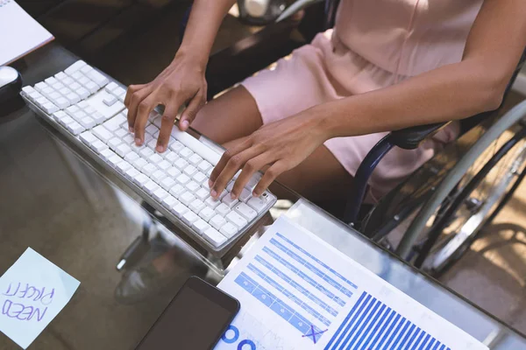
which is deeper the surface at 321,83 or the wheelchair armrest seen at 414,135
the surface at 321,83
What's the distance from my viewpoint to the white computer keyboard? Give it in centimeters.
about 103.5 cm
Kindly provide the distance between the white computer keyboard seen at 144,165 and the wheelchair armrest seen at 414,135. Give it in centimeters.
about 43.7 cm
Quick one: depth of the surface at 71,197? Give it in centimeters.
about 105.6 cm
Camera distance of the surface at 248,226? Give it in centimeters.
about 98.5 cm
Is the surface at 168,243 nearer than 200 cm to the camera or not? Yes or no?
yes
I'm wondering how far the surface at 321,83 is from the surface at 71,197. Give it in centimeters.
about 59.9 cm
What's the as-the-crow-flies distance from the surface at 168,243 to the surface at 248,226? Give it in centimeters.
about 12.2 cm
